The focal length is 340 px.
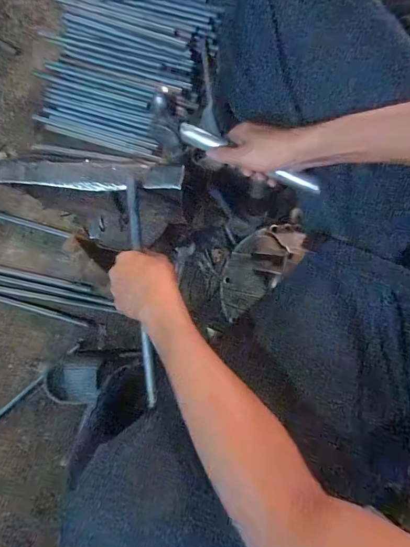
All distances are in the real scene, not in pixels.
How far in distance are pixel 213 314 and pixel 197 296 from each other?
0.06m

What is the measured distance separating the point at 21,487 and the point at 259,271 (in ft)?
2.31

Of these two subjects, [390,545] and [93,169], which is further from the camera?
[93,169]

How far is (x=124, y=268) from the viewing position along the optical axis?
43.8 cm

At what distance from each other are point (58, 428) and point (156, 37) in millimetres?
979

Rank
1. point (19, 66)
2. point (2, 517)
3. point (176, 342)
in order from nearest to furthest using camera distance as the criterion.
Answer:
1. point (176, 342)
2. point (2, 517)
3. point (19, 66)

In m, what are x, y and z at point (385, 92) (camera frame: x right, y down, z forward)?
(0.521, -0.530, 0.991)

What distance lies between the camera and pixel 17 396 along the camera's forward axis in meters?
0.80

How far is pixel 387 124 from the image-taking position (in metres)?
0.35

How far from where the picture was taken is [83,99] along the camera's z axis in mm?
854

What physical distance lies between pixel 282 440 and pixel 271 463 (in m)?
0.03

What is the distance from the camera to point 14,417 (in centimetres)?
79.6

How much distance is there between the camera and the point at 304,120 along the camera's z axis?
1.01 m

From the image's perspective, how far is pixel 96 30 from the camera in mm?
815

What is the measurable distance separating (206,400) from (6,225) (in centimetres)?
74.0

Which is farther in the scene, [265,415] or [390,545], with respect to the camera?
[265,415]

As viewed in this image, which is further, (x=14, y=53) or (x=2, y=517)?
(x=14, y=53)

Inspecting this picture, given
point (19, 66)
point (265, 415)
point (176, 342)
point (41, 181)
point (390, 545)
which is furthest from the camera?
point (19, 66)

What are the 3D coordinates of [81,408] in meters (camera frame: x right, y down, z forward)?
(-0.286, 0.305, 0.805)

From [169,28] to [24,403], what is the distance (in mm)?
979

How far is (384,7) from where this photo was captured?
2.550 ft

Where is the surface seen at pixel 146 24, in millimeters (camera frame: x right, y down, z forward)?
(-151, -644, 812)

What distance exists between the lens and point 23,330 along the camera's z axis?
808 mm
